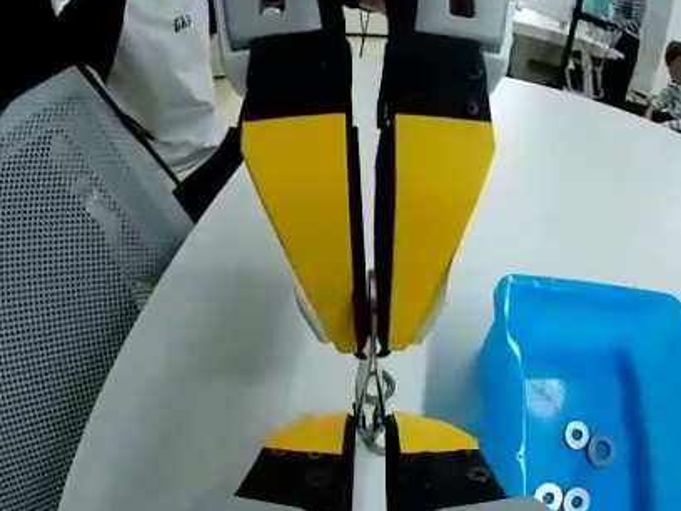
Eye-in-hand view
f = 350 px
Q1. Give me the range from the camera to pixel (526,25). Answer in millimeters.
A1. about 1424mm

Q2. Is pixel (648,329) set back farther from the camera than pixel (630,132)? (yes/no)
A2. no

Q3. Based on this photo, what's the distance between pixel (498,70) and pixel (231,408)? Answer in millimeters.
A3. about 178mm

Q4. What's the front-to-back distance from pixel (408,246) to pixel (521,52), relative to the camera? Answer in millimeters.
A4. about 2027mm

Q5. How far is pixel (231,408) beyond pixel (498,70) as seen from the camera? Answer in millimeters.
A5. about 92mm

